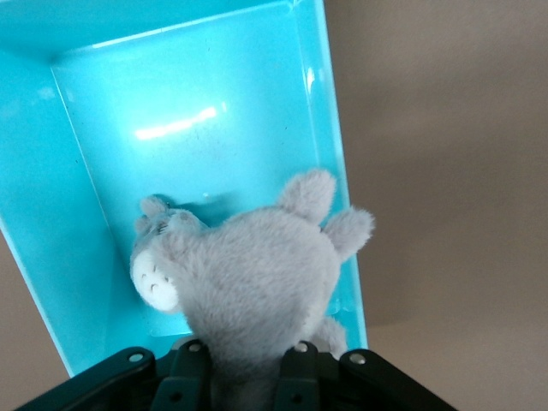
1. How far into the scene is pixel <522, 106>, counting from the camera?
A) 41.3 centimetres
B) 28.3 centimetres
B)
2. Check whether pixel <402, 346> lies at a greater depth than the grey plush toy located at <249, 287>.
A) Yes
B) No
A)
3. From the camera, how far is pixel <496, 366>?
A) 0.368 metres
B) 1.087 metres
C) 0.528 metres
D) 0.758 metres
A)
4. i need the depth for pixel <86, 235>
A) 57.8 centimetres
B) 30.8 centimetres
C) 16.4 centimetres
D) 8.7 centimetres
B)
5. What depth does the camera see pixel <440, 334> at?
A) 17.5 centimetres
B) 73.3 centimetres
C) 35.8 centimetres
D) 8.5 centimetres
C)
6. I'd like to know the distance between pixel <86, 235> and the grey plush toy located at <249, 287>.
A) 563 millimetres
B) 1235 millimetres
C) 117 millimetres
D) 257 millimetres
D)
